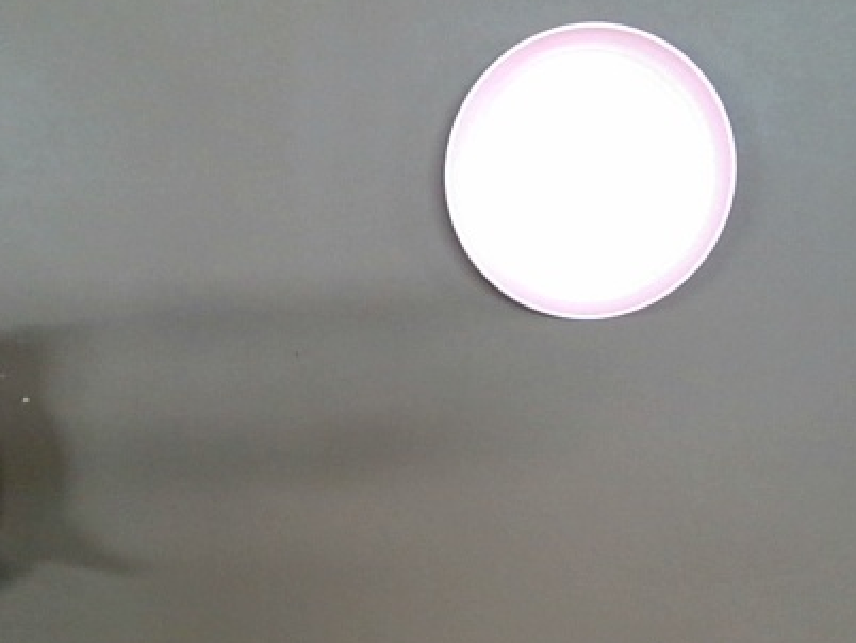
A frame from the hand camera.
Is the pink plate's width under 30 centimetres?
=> Yes.
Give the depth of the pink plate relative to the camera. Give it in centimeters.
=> Looks like 57.2 centimetres.
